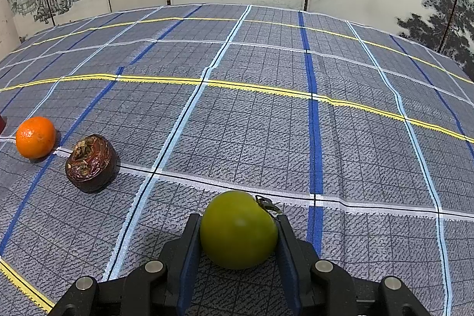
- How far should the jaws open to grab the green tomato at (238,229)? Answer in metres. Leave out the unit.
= 0.034
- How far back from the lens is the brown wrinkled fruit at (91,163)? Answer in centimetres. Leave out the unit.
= 13.1
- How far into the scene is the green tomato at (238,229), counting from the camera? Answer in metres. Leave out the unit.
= 0.093
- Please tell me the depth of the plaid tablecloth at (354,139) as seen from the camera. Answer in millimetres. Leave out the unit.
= 170
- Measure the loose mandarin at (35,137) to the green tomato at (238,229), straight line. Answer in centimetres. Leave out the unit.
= 17.8
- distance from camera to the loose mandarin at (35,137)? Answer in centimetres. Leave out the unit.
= 14.2
